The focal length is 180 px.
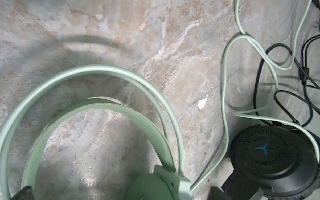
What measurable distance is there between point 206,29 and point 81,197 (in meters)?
0.266

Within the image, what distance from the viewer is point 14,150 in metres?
0.149

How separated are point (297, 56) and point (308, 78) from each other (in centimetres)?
6.0

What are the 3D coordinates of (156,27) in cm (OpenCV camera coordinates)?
(-0.6, -8.5, 22.4)

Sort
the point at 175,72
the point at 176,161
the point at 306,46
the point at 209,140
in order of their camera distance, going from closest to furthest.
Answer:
the point at 175,72
the point at 176,161
the point at 209,140
the point at 306,46

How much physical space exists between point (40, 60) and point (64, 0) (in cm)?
5.9

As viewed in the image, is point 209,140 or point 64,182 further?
point 209,140

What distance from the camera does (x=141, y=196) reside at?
0.212 m

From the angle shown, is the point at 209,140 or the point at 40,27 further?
the point at 209,140

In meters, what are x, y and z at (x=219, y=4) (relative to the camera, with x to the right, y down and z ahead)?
(0.082, -0.131, 0.282)

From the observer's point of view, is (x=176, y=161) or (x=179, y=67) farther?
(x=176, y=161)

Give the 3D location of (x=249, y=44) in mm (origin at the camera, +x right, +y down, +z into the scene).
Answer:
(144, -89, 339)

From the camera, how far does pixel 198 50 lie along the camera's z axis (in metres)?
0.273

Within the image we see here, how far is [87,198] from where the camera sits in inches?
8.03

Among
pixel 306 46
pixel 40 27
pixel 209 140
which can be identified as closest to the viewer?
pixel 40 27

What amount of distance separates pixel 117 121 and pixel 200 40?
6.34 inches

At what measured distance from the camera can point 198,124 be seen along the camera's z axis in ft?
0.977

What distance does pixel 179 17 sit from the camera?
0.243 metres

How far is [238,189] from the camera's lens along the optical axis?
1.010 ft

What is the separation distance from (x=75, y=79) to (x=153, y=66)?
99 mm

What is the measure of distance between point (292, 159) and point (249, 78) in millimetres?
129

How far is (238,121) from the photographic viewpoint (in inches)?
13.98

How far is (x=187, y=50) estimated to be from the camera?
0.260 meters
